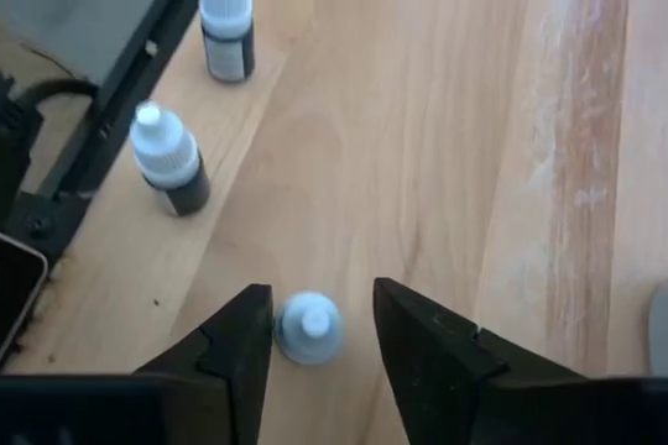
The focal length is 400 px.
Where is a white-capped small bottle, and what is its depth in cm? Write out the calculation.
Pixel: (168, 160)
Opposite edges: (141, 171), (196, 143)
Apparent size = sqrt((196 - 141)^2 + (171 - 143)^2) = 62 px
Actual size ≈ 1.7 cm
Depth = focal length * actual size / apparent size = 400 * 1.7 / 62 = 11.0 cm
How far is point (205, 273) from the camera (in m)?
0.13
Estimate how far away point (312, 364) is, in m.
0.13
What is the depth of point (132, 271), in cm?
13.3
